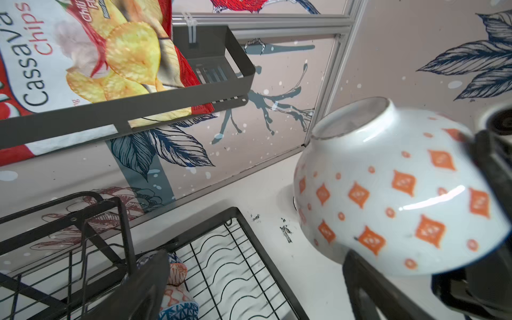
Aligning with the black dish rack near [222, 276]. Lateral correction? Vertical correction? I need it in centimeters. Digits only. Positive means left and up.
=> +7.0, -31.4
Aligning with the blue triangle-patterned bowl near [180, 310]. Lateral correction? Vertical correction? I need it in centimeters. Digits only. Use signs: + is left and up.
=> +11.8, -24.8
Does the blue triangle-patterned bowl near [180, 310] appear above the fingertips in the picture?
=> no
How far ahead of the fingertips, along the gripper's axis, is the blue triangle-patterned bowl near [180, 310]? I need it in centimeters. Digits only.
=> 9.5
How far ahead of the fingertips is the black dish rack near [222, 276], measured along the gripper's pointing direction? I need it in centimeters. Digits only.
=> 18.4
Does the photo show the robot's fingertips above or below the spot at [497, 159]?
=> below
